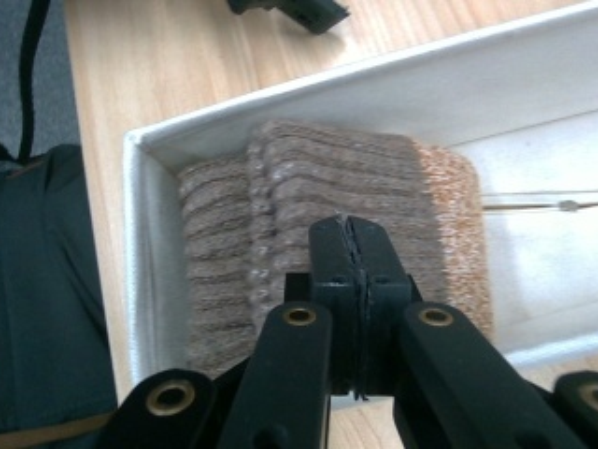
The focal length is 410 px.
Of the folded brown knit cloth near (x=298, y=189) and the point at (x=565, y=287), the more remote from the camera is the point at (x=565, y=287).
Of the point at (x=101, y=232) and the point at (x=105, y=330), the more remote from the camera is the point at (x=105, y=330).
The point at (x=92, y=47) lies at a distance from the folded brown knit cloth near (x=298, y=189) of about 221 millimeters.
In this image, the depth of the point at (x=163, y=42) is roughly 268 millimeters.
Measured point to point, the point at (x=105, y=330) and the point at (x=565, y=287) are 292 millimeters apart.
The point at (x=101, y=53) sits 270 millimeters from the camera.
